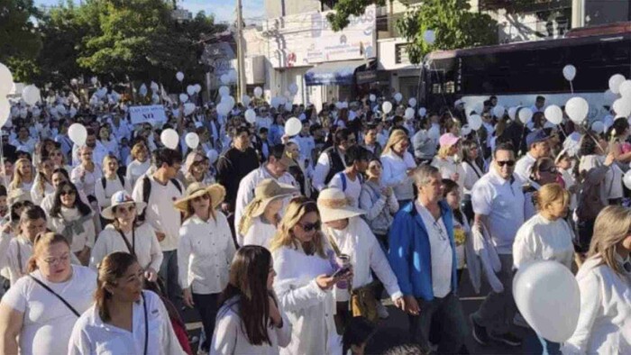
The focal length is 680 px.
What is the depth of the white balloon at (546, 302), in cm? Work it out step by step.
Endpoints: (548, 260), (548, 341)
True size ≈ 33.5 cm
Size in the image = 341 - 260 = 81 px
Depth = focal length × true size / size in the image = 680 × 33.5 / 81 = 281.2 cm
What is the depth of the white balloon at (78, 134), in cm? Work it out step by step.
Endpoints: (77, 122), (77, 145)
True size ≈ 29.6 cm
Size in the image = 145 - 122 = 23 px
Depth = focal length × true size / size in the image = 680 × 29.6 / 23 = 875.1 cm
